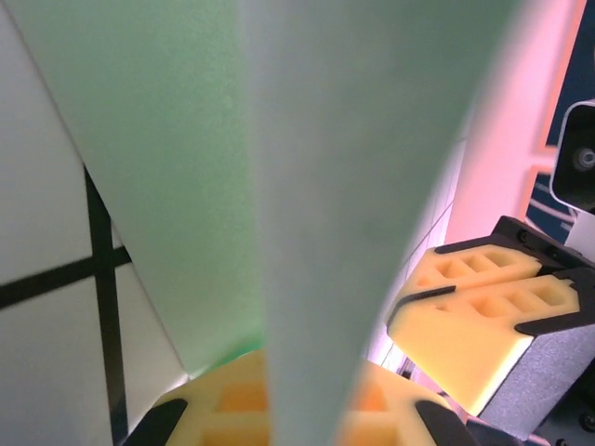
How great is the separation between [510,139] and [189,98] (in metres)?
0.633

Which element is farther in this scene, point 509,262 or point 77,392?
point 509,262

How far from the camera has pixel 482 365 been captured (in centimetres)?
11.6

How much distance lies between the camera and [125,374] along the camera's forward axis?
0.078 m

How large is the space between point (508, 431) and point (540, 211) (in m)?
0.564

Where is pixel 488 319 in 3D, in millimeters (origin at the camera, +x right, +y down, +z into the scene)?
(62, 30, 118)

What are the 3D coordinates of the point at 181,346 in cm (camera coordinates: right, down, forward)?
(-2.8, 3.0, 9.1)

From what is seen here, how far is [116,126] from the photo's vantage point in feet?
0.207

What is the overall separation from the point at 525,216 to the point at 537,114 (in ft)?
0.524

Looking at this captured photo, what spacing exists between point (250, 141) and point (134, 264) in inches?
1.69

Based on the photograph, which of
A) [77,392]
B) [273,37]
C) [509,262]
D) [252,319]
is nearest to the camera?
[77,392]

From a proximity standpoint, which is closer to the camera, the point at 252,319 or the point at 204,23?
the point at 204,23

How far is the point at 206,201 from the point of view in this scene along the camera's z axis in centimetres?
8.7

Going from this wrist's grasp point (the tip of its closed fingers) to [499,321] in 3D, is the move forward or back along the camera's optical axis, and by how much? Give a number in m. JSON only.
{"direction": "forward", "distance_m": 0.022}

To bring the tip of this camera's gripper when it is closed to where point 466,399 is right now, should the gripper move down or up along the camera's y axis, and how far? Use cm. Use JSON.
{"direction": "down", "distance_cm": 2.4}

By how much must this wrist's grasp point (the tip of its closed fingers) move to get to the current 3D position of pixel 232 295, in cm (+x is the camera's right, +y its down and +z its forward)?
(-1.9, -1.4, 1.2)

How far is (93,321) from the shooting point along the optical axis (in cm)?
6.8

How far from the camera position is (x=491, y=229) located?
62.3cm

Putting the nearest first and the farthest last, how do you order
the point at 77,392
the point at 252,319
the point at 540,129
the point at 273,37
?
the point at 77,392, the point at 273,37, the point at 252,319, the point at 540,129

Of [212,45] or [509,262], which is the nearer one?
[212,45]

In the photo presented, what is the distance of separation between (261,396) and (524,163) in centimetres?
64.5

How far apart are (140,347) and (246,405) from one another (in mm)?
27

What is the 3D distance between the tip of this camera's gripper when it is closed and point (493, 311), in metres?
0.073

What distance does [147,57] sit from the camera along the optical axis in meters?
0.065

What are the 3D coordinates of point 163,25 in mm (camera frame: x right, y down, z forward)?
(-24, -36, 66)

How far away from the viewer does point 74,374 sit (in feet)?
0.219

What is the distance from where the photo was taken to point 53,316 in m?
0.061
